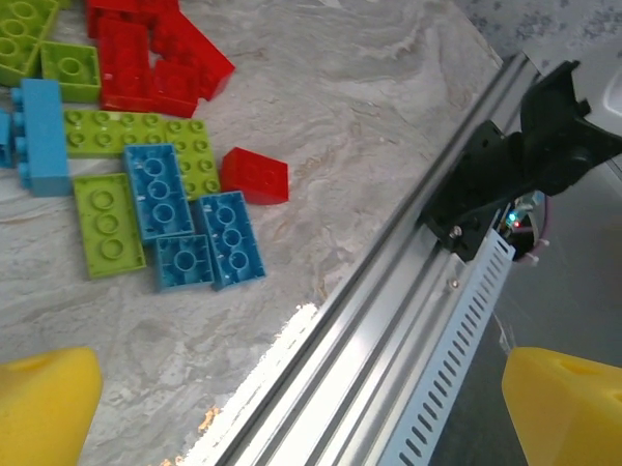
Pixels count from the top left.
How far must the arm move sideways so the gripper is aligned with the blue brick at x=39, y=142? Best guess: 14.7 cm to the left.
What is the forward (approach-axis) distance from the jaw tips to the blue brick at x=39, y=142? 15.3 cm along the approach axis.
How far in front of the tool tip does the lime brick at x=109, y=228 sit along the tool axis, ignoring sideways offset? Close to 15.4 cm.
fingertips—the blue lego at x=158, y=188 distance? About 20.2 cm straight-line.
